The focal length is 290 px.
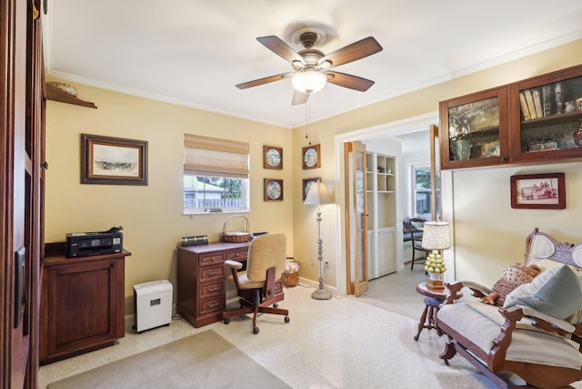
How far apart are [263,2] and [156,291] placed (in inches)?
110

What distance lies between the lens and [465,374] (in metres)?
2.18

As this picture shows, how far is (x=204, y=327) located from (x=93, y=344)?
0.97 metres

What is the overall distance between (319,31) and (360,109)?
1771 mm

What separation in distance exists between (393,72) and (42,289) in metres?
3.65

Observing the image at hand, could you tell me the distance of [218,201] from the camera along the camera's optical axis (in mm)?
3945

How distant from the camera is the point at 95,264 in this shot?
8.52 ft

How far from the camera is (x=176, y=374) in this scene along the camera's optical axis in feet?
7.34

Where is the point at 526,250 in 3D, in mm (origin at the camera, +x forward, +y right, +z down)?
(2377, 1945, 457)

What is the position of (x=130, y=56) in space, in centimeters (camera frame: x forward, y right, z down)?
(249, -139, -119)

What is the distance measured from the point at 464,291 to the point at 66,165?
412 cm

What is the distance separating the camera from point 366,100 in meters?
3.61

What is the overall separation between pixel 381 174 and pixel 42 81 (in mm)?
4458

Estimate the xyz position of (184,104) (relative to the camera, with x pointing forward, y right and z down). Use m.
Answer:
(3.56, -1.32, -1.11)

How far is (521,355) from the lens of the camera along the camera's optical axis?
176 cm

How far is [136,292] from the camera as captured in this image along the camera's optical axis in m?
2.90

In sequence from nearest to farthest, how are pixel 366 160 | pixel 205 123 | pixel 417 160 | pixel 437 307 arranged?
pixel 437 307 → pixel 205 123 → pixel 366 160 → pixel 417 160

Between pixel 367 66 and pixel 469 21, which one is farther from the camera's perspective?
pixel 367 66

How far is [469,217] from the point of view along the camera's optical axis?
2.81 meters

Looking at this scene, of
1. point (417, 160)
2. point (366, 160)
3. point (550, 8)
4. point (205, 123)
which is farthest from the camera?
point (417, 160)

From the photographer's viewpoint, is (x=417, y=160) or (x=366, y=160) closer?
(x=366, y=160)

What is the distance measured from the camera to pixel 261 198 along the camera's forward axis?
14.1ft

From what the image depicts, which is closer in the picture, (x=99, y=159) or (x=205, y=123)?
(x=99, y=159)
